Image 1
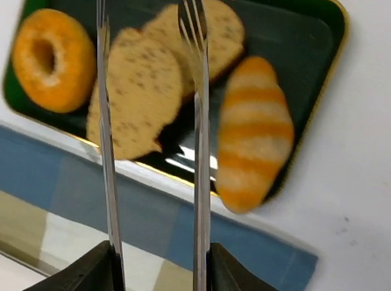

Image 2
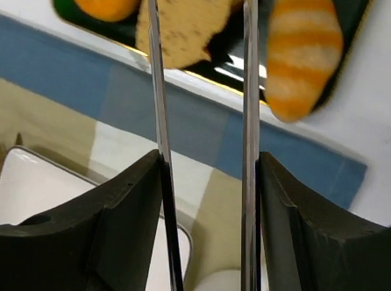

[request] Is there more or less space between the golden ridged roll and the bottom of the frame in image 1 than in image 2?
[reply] less
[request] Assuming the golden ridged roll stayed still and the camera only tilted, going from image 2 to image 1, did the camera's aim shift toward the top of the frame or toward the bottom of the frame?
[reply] toward the top of the frame
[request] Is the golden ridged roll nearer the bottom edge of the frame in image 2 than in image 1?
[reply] no
